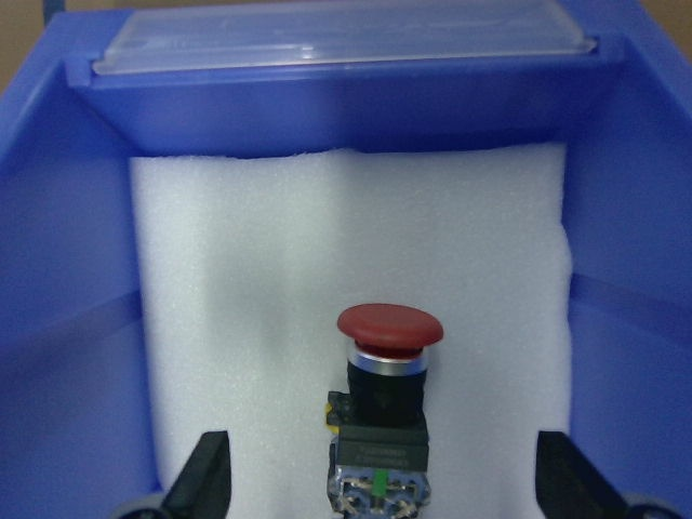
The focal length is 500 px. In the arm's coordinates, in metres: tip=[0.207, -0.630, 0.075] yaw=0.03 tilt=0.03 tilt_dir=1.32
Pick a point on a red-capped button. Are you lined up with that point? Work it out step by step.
Red-capped button: at (395, 330)
Going straight down, the gripper lands at: (383, 418)
Gap right in the image ≈ 0.004 m
Gap up in the image ≈ 0.032 m
Image right, in the arm's axes = (cos(yaw), sin(yaw)) = (cos(0.03), sin(0.03)) = (1.000, 0.030)
Image up, in the arm's axes = (-sin(yaw), cos(yaw)) = (-0.030, 1.000)
Move = gap right × image right + gap up × image up = 0.004 × (1.000, 0.030) + 0.032 × (-0.030, 1.000) = (0.003, 0.032) m
Target = tip + move = (0.207, -0.630) + (0.003, 0.032) = (0.210, -0.598) m
Distance to move = √(0.003² + 0.032²) = 0.032 m
Lined up (within 0.02 m)? 0.032 ≥ 0.02, so no
